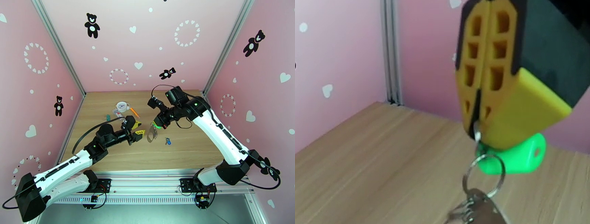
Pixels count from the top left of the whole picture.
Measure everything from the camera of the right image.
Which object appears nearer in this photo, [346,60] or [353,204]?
[353,204]

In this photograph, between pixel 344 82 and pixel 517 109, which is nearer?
pixel 517 109

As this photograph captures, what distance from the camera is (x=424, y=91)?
0.881 metres

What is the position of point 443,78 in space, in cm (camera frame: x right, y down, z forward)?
(0.2, -9.7, 83.2)

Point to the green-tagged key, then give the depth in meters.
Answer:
(518, 156), 0.132 meters

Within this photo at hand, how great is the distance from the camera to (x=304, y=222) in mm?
439

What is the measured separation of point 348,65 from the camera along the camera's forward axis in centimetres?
75.8

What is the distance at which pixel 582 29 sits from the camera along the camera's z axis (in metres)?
0.112

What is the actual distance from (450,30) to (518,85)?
69.5cm

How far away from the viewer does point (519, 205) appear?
47.3 cm

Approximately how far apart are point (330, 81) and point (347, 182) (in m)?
0.299

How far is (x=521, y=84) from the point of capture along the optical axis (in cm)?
9.9

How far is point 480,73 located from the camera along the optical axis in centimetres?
11.8

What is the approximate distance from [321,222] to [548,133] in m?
0.590

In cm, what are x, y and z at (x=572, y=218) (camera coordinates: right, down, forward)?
(22.6, 18.4, 43.5)

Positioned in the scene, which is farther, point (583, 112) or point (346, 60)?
point (346, 60)

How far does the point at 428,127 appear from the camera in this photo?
728 mm

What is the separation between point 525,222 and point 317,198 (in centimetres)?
38.9
